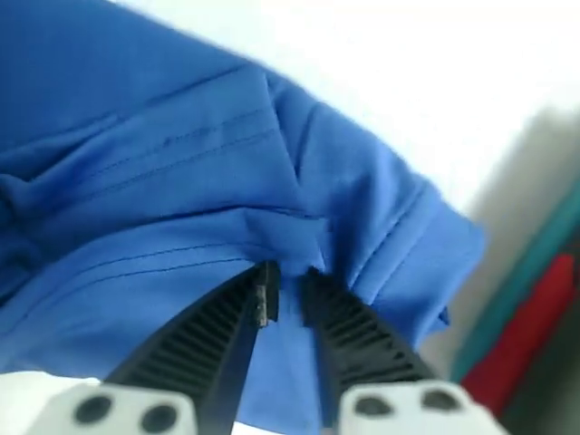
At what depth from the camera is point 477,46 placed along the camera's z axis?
4.53 inches

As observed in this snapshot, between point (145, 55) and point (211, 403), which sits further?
point (145, 55)

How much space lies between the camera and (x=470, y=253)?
128 millimetres

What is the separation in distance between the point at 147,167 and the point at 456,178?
9.7 cm

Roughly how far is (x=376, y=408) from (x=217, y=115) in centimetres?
9.0

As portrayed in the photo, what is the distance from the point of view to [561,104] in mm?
120

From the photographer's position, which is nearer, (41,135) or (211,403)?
(211,403)

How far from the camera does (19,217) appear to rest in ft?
0.428

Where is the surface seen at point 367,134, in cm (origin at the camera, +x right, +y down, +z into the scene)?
(2.0, -2.5, 12.1)

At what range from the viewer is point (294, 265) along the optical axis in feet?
0.438

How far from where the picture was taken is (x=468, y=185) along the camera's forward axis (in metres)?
0.130

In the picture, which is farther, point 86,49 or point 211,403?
point 86,49

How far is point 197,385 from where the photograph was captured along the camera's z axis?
0.082 metres

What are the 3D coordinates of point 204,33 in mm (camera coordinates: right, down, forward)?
(-27, -52, 116)

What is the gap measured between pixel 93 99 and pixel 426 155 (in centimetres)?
10.2

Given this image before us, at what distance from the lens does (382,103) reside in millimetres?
121

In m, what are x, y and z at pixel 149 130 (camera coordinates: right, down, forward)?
(-0.045, -0.027, 0.124)

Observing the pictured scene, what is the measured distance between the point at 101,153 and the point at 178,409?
8.5cm

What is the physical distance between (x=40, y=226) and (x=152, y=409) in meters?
0.089

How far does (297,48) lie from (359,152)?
0.034 m

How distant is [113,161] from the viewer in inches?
5.00
